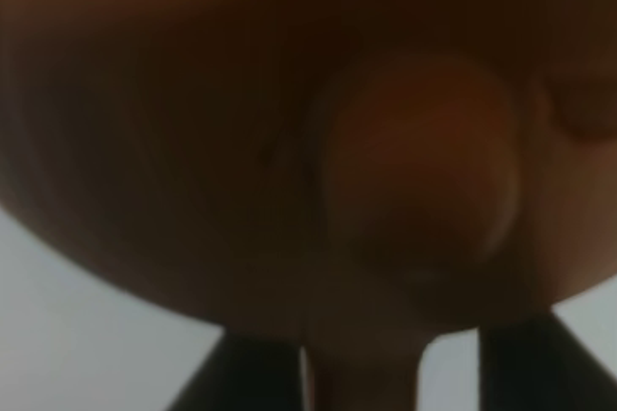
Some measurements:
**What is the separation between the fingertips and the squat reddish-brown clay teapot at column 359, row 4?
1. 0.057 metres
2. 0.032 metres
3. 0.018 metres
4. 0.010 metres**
1. 0.057 metres

